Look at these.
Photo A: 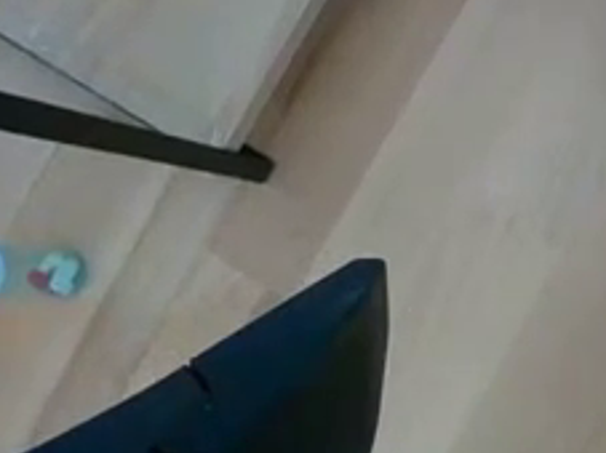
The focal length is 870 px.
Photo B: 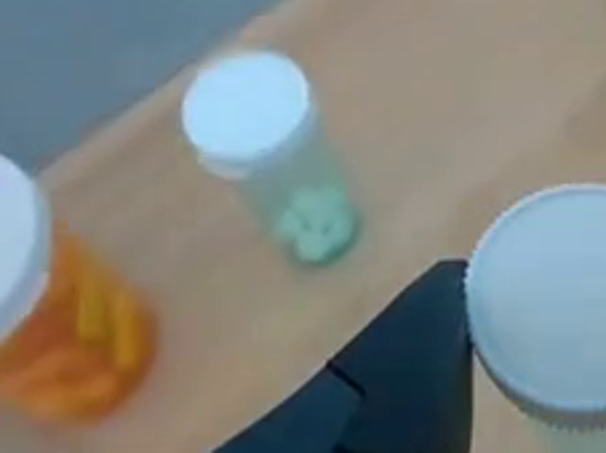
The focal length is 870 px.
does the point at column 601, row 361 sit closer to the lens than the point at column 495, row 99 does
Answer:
Yep.
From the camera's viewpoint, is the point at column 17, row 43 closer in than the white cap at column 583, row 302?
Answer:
Nope.
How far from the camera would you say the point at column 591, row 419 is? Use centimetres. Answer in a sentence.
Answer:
Measured from the camera, the point at column 591, row 419 is 9.0 cm away.
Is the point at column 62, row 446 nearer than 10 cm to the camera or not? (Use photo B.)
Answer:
Nope.
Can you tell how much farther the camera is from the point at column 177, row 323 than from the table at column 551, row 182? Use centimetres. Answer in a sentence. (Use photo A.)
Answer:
The extra depth of the point at column 177, row 323 over the table at column 551, row 182 is 6.2 cm.
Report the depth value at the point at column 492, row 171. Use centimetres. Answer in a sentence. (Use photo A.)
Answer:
The point at column 492, row 171 lies at roughly 36.5 cm from the camera.
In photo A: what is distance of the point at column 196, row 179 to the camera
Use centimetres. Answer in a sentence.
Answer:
From where the picture was taken, the point at column 196, row 179 is about 41.8 cm away.
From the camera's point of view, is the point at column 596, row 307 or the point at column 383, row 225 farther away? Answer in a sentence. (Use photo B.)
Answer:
Comparing the point at column 383, row 225 with the point at column 596, row 307, the object at greater depth is the point at column 383, row 225.
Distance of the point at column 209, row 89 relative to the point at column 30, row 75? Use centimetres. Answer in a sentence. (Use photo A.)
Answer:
The point at column 30, row 75 and the point at column 209, row 89 sit about 11.8 cm from each other.
